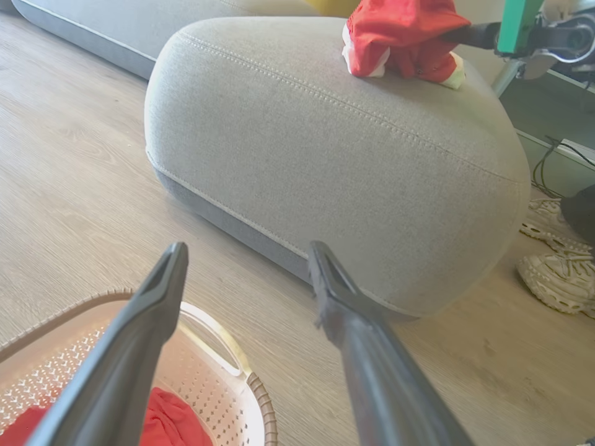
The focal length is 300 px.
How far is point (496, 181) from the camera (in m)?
0.333
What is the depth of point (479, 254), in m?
0.371
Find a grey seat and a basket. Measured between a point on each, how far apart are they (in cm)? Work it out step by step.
Grey seat: at (327, 155), depth ≈ 38.7 cm
Basket: at (234, 346), depth ≈ 28.2 cm
Difference across the image ≈ 22.7 cm
Depth difference = 38.7 − 28.2 = 10.5 cm
Distance = √(difference across the image² + depth difference²) = √(22.7² + 10.5²) = 25.0 cm
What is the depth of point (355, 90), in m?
0.375
